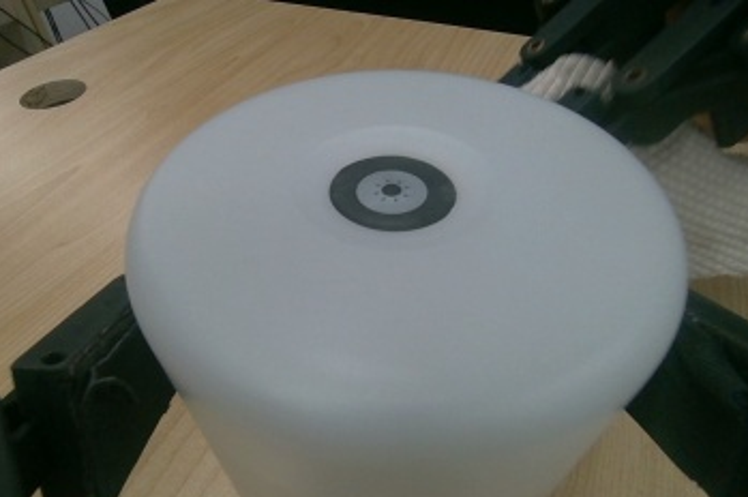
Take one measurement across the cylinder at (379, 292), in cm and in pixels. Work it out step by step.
True size ≈ 7.0 cm
Opposite edges: (129, 292), (686, 292)
Apparent size = 686 − 129 = 557 px
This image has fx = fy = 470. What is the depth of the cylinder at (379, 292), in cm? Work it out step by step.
Distance = focal length × true size ÷ apparent size = 470 × 7.0 ÷ 557 = 5.9 cm
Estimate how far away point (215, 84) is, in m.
0.37
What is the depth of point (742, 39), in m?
0.10
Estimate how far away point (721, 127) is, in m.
0.12
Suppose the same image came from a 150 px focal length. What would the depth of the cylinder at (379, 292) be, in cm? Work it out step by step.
Distance = focal length × true size ÷ apparent size = 150 × 7.0 ÷ 557 = 1.9 cm
